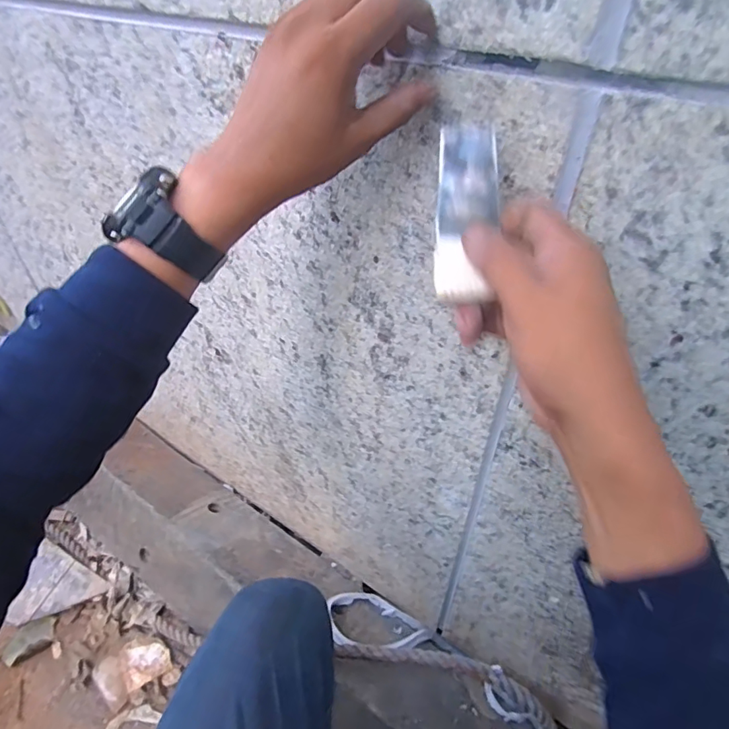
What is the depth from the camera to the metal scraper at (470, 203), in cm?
27.7
